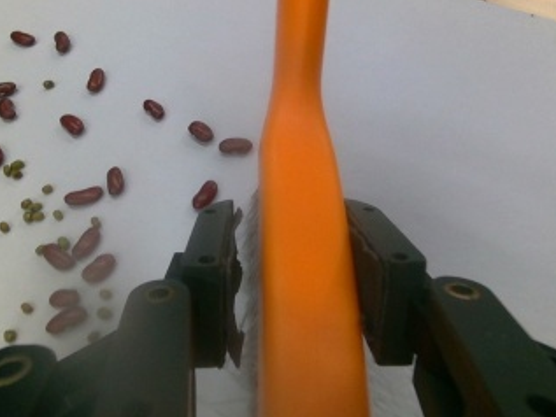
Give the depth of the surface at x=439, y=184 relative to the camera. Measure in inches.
about 7.2 in

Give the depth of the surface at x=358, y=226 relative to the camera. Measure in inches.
about 3.5 in

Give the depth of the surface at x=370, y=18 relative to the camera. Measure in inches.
about 9.4 in

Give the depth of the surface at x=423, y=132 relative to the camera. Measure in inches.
about 7.8 in

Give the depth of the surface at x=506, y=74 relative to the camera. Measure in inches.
about 8.5 in

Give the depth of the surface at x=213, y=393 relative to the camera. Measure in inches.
about 5.4 in

